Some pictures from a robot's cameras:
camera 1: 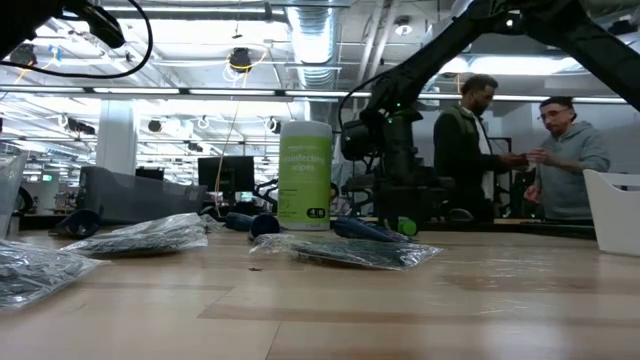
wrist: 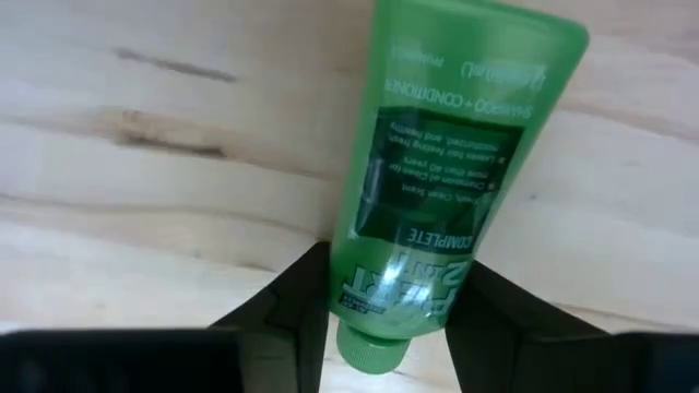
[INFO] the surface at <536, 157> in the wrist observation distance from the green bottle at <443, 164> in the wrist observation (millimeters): 50
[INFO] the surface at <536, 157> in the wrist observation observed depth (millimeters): 99
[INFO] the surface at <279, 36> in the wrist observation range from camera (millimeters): 85
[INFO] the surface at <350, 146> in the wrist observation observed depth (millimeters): 98
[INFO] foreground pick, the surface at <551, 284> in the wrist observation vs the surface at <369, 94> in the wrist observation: surface at <369, 94> in the wrist observation
